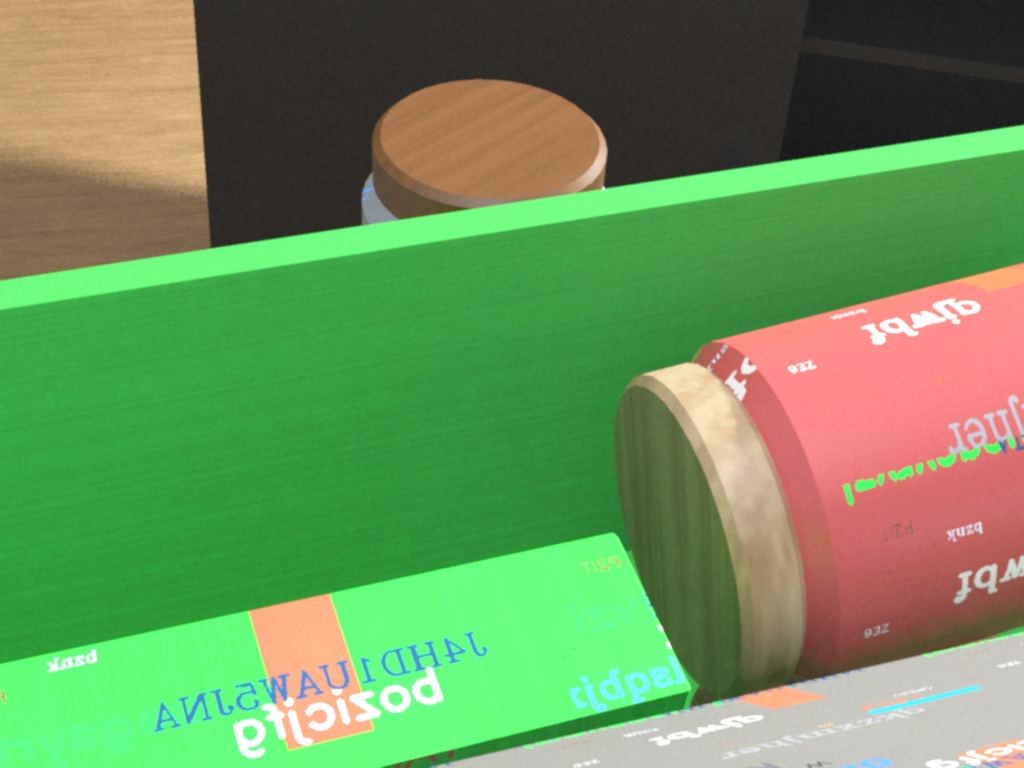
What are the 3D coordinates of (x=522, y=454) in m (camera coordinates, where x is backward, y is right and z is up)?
(-0.432, 0.003, -0.018)

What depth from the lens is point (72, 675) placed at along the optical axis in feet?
0.999

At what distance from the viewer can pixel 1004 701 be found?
248 millimetres

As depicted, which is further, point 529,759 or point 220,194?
point 220,194

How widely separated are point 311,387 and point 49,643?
9.6cm

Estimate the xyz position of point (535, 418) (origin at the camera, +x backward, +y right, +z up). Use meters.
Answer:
(-0.425, 0.006, -0.009)

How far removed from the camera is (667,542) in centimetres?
38.4

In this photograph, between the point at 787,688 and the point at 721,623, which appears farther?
the point at 721,623

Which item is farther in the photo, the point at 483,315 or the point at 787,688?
the point at 483,315

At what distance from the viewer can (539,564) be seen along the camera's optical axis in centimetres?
33.2

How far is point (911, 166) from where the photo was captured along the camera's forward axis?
413 millimetres

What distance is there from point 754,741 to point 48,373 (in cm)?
18.7

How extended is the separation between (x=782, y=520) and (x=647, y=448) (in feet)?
0.149

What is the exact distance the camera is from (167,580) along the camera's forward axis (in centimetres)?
41.8

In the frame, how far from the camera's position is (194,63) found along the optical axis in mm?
2388

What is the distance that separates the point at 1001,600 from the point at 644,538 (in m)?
0.083

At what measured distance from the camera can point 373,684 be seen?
309mm
